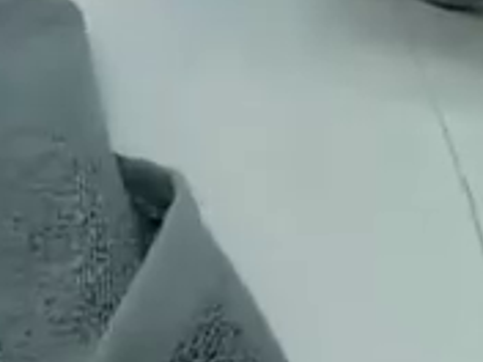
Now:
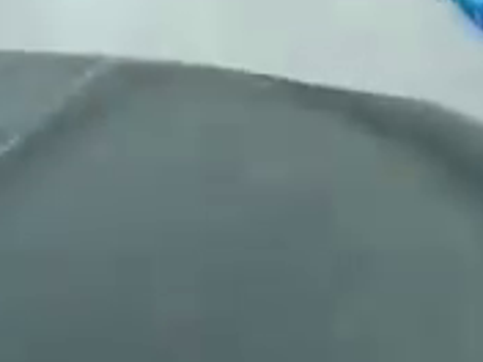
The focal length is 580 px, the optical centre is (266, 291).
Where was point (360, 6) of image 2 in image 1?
out of view
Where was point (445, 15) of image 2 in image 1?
out of view
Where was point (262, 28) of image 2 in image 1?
out of view
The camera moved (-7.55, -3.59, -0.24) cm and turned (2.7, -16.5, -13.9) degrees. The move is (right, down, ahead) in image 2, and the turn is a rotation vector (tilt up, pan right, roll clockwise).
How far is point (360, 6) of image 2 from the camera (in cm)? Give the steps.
Match in image 1: out of view, so can't triangulate
Depth ≈ 41.6 cm
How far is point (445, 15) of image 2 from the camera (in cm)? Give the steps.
Match in image 1: out of view, so can't triangulate
Depth ≈ 41.8 cm
